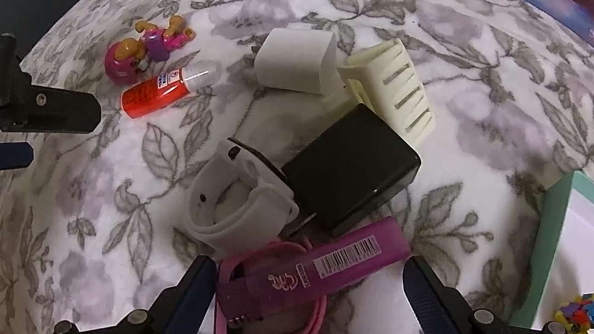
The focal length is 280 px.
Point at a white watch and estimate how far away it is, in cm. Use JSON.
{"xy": [269, 208], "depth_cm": 10.8}
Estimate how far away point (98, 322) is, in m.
0.124
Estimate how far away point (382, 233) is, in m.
0.113
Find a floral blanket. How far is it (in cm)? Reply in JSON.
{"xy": [82, 237], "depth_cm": 14.8}
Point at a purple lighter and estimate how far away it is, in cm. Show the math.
Position in the image: (272, 289)
Edges: (305, 253), (322, 296)
Apparent size = √((322 - 305)² + (296 - 253)²) = 46 px
Real size ≈ 1.9 cm
Distance = focal length × real size / apparent size = 280 × 1.9 / 46 = 11.6 cm
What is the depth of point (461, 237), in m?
0.127
